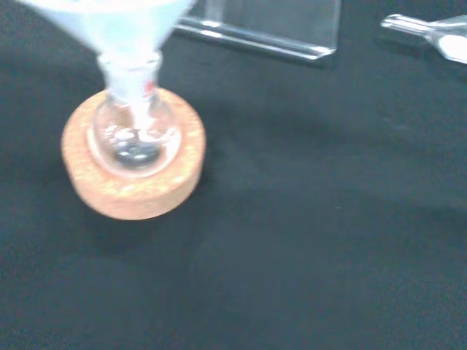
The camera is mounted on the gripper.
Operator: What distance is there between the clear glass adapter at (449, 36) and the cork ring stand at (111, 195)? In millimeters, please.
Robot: about 299 millimetres
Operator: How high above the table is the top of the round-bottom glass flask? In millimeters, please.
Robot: about 95 millimetres
